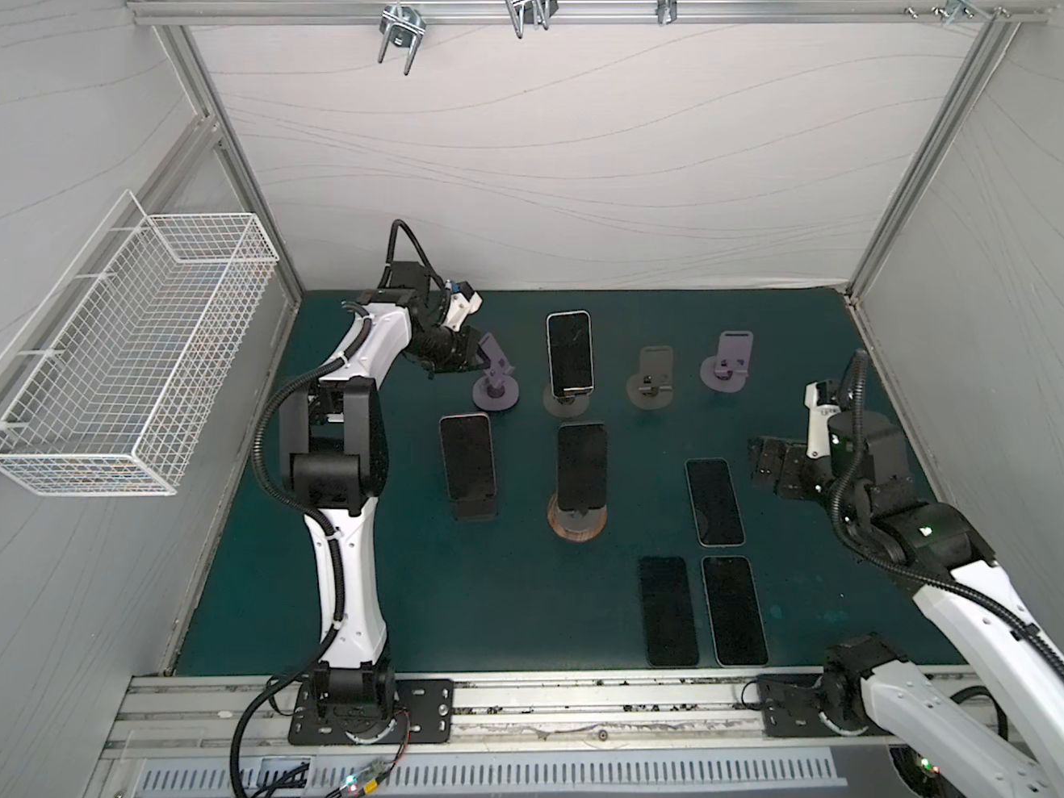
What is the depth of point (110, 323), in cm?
71.2
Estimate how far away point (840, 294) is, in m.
1.267
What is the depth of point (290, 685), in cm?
64.7
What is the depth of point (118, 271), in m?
0.723
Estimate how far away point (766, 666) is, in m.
0.786
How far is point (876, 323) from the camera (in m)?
1.253
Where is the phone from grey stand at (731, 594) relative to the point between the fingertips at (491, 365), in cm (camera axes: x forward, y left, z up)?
-16.4, -36.1, -32.0
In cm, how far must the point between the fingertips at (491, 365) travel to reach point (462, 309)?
11.3
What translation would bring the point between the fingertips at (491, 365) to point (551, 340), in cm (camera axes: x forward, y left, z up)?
-2.2, -10.3, 4.4
